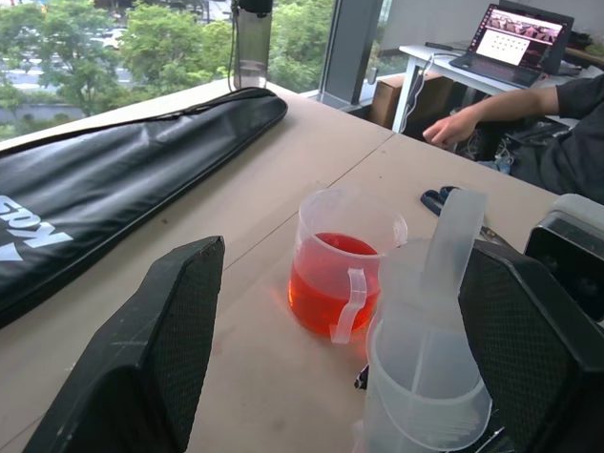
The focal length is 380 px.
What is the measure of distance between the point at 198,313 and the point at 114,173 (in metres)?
0.39

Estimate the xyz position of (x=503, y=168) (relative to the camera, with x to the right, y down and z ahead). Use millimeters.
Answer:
(498, -143, 926)

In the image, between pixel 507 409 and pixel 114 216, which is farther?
pixel 114 216

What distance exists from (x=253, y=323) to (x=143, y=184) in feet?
0.67

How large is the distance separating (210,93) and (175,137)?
18.2cm

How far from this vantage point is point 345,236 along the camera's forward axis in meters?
0.34

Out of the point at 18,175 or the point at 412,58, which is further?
the point at 412,58

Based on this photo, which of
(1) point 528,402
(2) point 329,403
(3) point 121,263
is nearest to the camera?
(1) point 528,402

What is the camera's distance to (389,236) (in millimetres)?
316

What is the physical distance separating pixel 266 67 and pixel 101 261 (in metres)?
0.49

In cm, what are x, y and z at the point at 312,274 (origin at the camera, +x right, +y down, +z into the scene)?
(1.0, 4.0, 31.1)

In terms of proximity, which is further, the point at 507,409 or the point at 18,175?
the point at 18,175

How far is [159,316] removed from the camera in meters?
0.06

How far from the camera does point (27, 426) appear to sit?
240 millimetres

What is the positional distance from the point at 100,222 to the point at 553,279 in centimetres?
36.9

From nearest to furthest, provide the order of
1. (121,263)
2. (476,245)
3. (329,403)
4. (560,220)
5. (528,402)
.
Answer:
(528,402) → (476,245) → (560,220) → (329,403) → (121,263)

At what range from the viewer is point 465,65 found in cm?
115.1

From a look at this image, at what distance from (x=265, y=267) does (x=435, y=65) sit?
1031mm

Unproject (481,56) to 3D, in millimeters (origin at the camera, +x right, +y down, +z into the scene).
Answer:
(600, -567, 1251)

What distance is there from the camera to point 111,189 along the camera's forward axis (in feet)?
1.29

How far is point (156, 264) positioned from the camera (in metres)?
0.08

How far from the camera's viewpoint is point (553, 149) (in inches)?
35.12

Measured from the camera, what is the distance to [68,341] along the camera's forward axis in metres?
0.29
